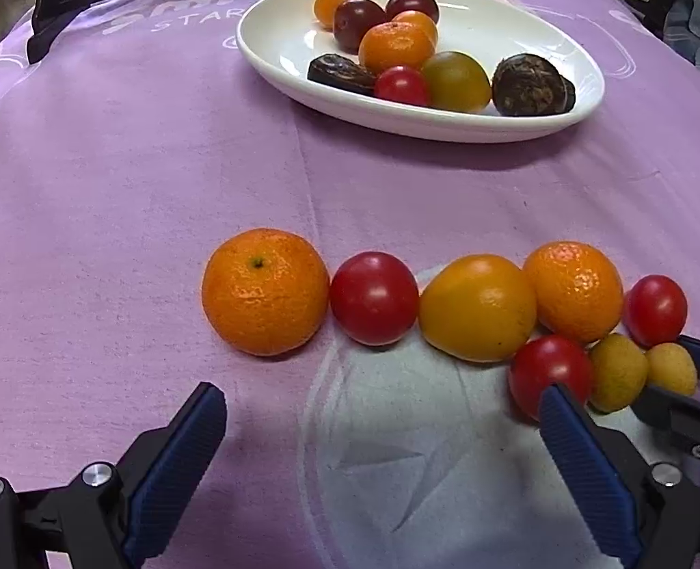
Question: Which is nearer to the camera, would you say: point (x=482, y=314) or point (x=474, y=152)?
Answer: Point (x=482, y=314) is closer.

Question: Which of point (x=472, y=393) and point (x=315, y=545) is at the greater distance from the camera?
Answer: It would be point (x=472, y=393).

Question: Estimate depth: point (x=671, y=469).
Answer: Estimated at 6.2cm.

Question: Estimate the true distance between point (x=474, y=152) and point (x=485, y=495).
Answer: They're about 17.1cm apart.

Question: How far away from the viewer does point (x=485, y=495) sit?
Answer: About 12.0cm.

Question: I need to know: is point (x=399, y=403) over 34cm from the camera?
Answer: no

